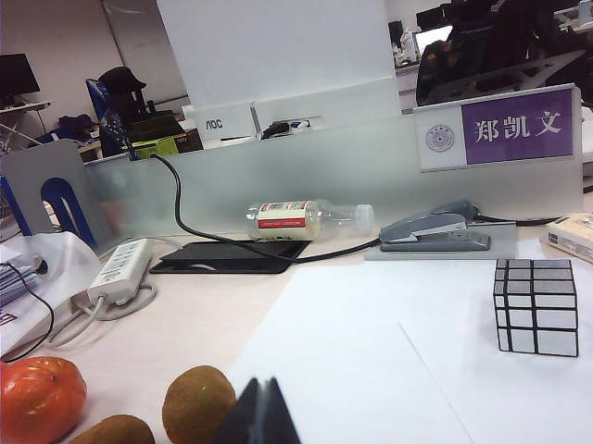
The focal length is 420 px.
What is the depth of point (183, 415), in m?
0.322
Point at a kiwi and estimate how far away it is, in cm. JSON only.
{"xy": [197, 405], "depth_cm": 32.4}
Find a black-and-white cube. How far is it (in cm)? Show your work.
Position in the image: (537, 306)
Edge pixels: (536, 260), (536, 353)
Apparent span = 353 - 260 = 93 px
True span ≈ 7.7 cm
Distance = focal length · true span / apparent span = 420 · 7.7 / 93 = 34.8 cm
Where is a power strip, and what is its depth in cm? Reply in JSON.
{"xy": [120, 268], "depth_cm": 64.7}
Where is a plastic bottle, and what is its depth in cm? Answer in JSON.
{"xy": [305, 216], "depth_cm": 64.2}
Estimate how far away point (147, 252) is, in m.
0.747
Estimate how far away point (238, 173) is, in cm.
73.9
